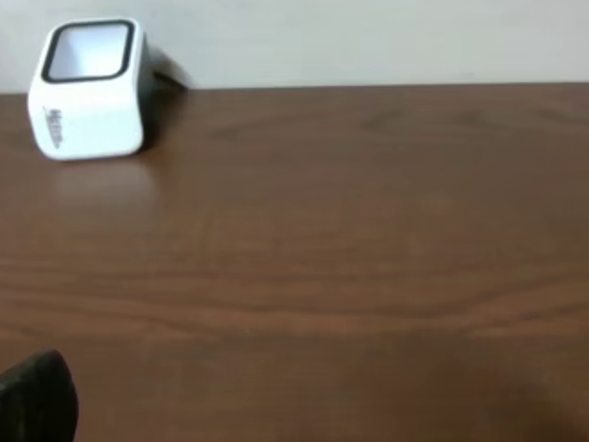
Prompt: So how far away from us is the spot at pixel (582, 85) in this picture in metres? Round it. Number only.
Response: 0.56

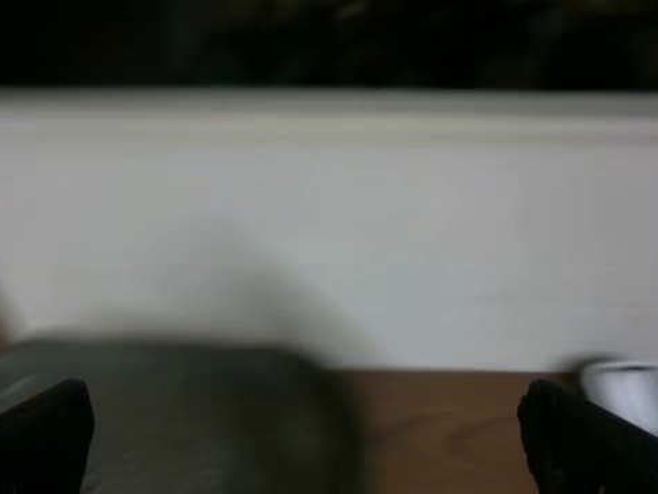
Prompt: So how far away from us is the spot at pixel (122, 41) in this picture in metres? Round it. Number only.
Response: 0.41

